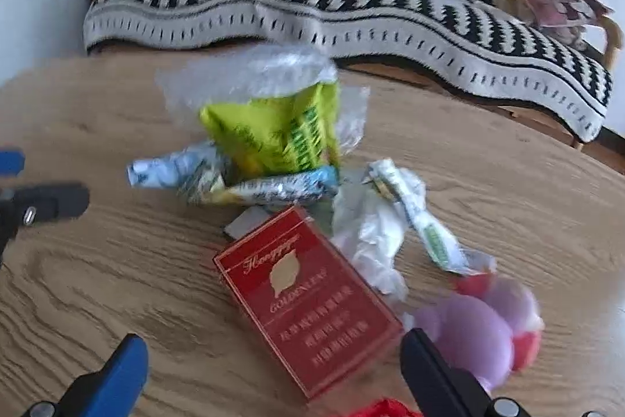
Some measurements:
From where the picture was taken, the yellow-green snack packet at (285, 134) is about 206mm away.
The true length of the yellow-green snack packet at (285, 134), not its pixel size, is 76mm.
